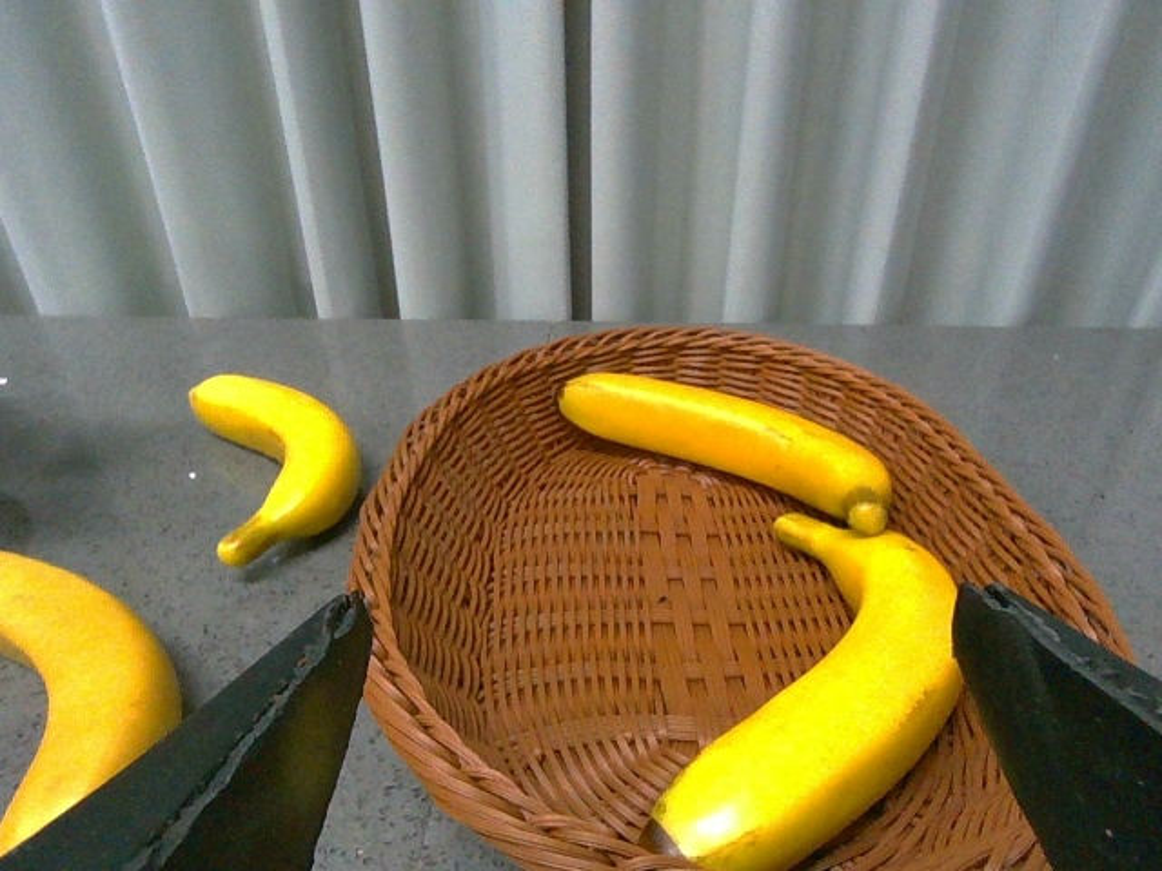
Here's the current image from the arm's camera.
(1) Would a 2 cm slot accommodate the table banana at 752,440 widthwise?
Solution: no
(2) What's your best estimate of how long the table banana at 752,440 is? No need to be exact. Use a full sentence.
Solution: The longest visible dimension of the table banana at 752,440 is 18 cm.
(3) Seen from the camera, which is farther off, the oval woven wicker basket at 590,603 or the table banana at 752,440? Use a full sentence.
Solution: Given the oval woven wicker basket at 590,603 and the table banana at 752,440, the farther one from the lens is the table banana.
